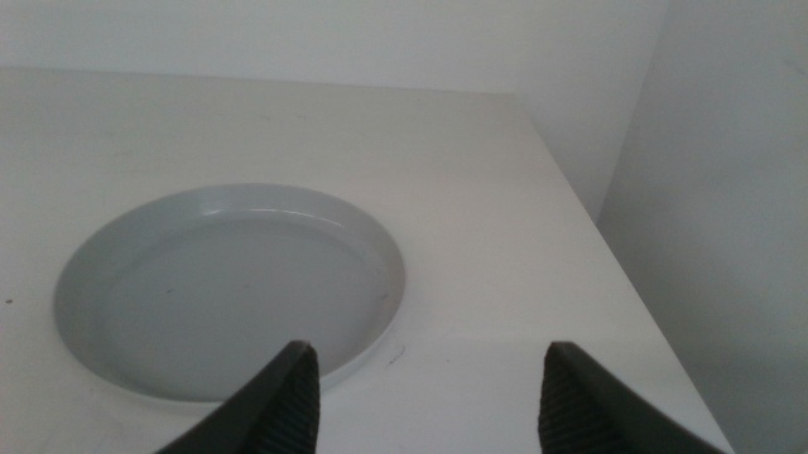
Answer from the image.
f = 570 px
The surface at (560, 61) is 36 millimeters above the tabletop.
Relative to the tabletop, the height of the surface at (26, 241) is 0 millimeters.
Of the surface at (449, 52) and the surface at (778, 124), the surface at (778, 124) is higher.
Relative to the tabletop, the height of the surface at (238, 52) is 28 millimeters.
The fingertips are 136 millimeters off the tabletop.
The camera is 229 millimeters above the tabletop.
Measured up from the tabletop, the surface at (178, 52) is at 24 millimeters.
